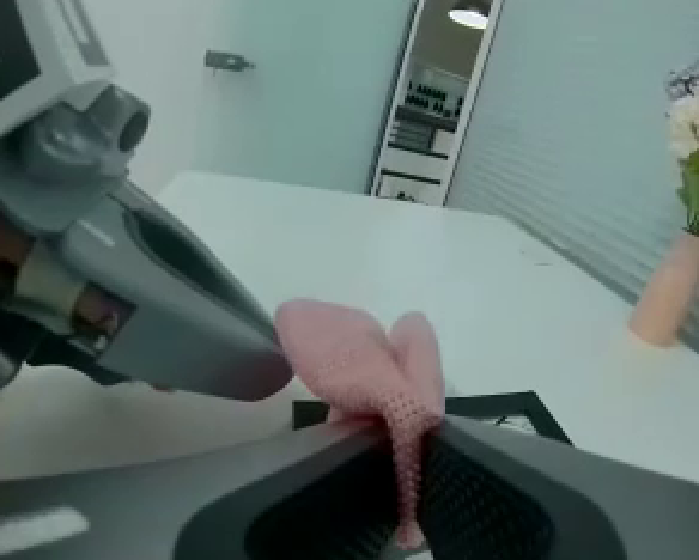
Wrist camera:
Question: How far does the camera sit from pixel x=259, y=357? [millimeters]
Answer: About 139 mm.

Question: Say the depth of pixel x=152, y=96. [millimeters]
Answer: About 1561 mm.

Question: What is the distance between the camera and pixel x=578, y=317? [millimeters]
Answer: About 348 mm.

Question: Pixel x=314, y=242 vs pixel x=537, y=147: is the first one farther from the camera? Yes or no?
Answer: No.

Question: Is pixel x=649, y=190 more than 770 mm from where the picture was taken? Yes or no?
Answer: No.

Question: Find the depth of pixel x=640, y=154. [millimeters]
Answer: About 407 mm.

